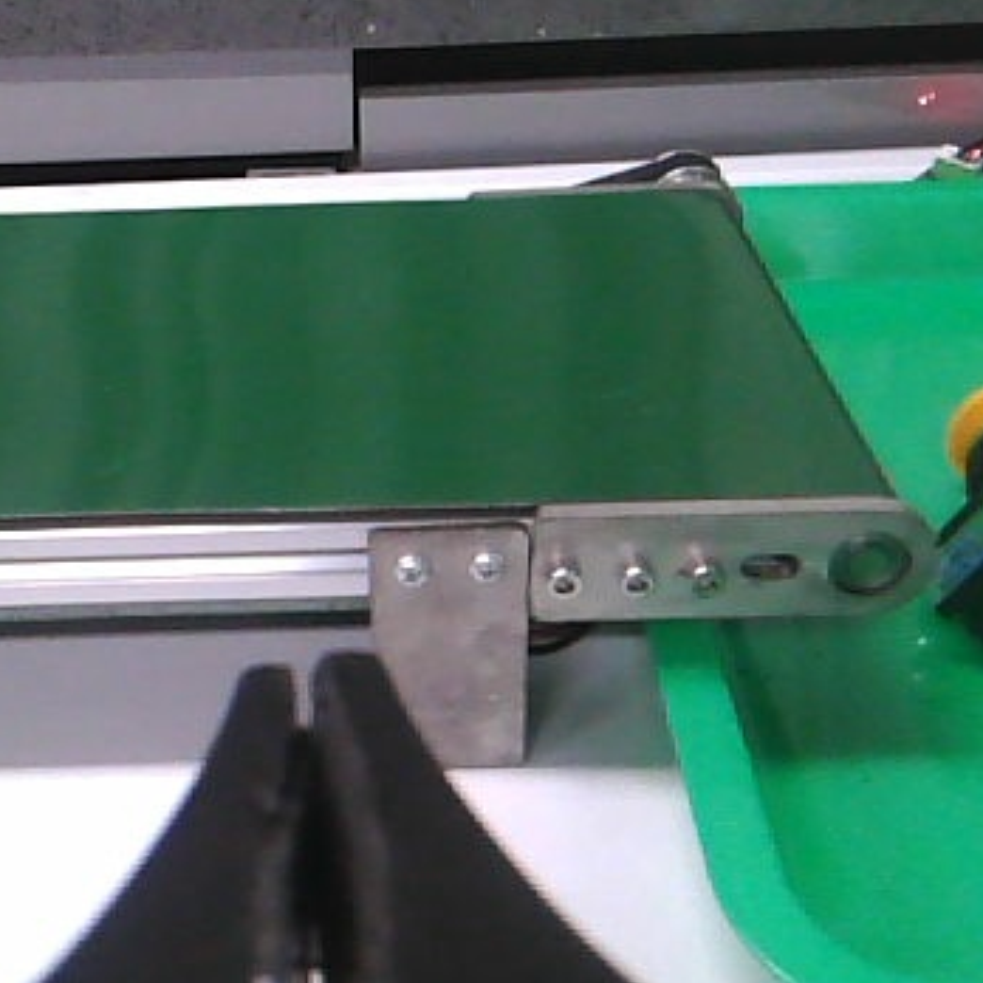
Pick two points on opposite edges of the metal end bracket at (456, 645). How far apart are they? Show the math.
Actual size ~ 3.2 cm
Opposite edges: (377, 645), (526, 645)
Apparent size = 526 - 377 = 149 px
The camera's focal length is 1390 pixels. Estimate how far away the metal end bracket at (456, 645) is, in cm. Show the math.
Distance from the camera = focal length * actual size / apparent size = 1390 * 3.2 / 149 = 29.9 cm
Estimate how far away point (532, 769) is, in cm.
32.1
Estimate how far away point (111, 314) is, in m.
0.364
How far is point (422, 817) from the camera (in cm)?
8.7
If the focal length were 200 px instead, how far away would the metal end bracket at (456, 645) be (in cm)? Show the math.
Distance from the camera = focal length * actual size / apparent size = 200 * 3.2 / 149 = 4.3 cm
